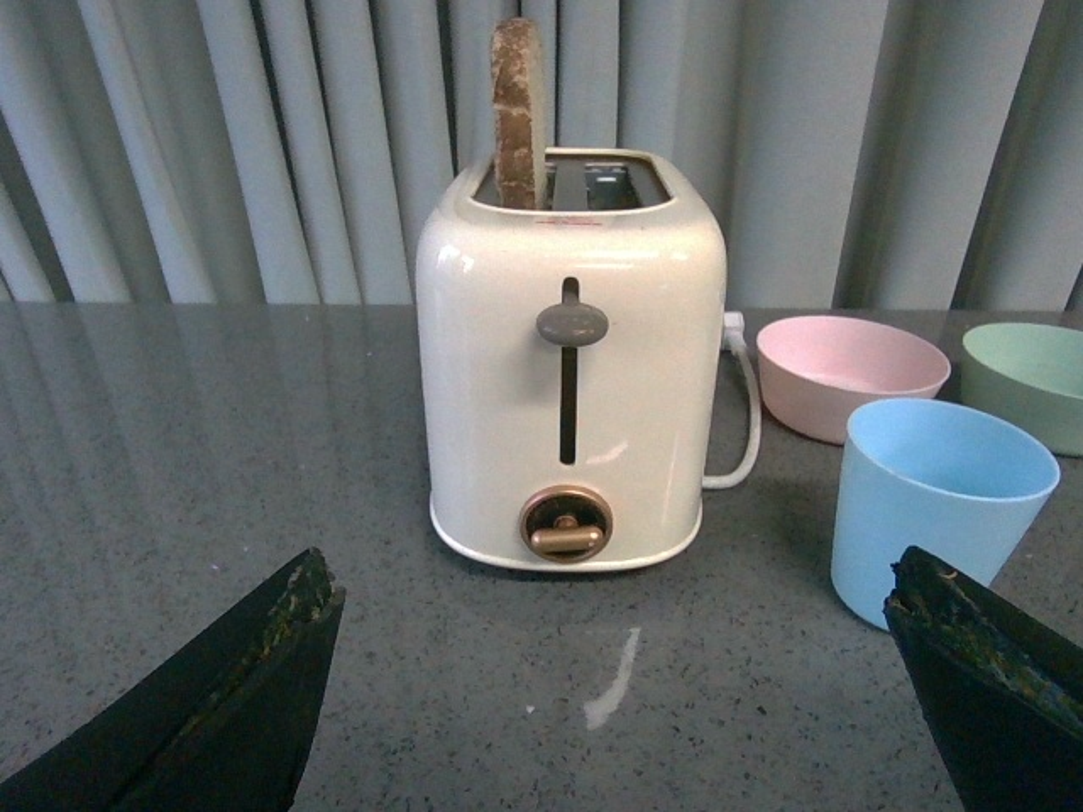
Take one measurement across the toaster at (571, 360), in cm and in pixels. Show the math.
Real size ≈ 11.7 cm
Edges: (422, 360), (716, 360)
Size in pixels = 716 - 422 = 294 px
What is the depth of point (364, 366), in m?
0.515
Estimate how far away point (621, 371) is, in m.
0.253
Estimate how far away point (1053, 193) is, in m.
0.561
